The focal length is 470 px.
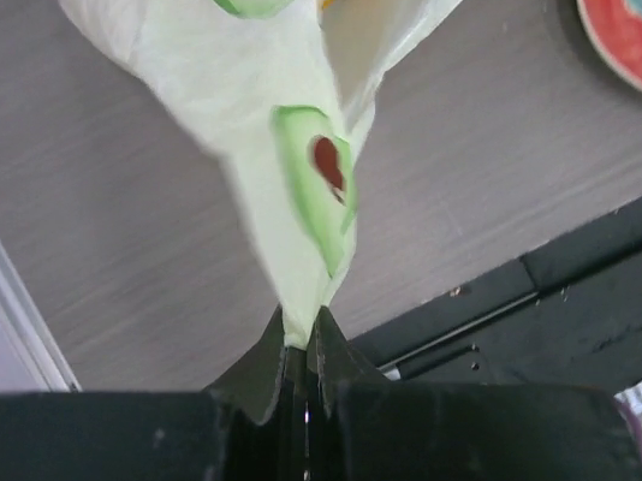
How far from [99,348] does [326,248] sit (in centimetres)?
34.5

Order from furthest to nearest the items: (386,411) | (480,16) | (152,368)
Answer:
(152,368) → (480,16) → (386,411)

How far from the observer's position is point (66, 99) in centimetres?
40.1

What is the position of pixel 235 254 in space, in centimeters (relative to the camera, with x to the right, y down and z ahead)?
(-7.4, 1.2, 40.5)

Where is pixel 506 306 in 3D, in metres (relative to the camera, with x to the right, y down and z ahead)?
(0.164, 0.058, 0.418)

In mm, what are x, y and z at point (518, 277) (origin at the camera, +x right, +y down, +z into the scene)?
(174, 32, 415)

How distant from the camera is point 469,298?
418 mm

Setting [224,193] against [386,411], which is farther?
[224,193]

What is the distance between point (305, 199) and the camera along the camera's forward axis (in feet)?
0.513

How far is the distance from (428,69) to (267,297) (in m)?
0.232

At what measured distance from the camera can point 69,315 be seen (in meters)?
0.414

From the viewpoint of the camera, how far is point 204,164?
0.401 m

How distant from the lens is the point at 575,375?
1.309 ft

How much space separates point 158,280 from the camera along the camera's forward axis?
409 millimetres

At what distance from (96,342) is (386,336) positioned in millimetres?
259

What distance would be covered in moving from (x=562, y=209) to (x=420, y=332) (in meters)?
0.157

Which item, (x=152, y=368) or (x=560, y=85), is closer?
(x=560, y=85)

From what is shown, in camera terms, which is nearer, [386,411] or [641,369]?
[386,411]

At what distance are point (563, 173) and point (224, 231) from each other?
287 millimetres

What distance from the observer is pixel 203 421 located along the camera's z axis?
1.29 inches

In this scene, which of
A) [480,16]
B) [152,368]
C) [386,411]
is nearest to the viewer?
[386,411]

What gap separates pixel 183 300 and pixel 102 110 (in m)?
0.176

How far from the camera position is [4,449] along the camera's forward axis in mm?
31
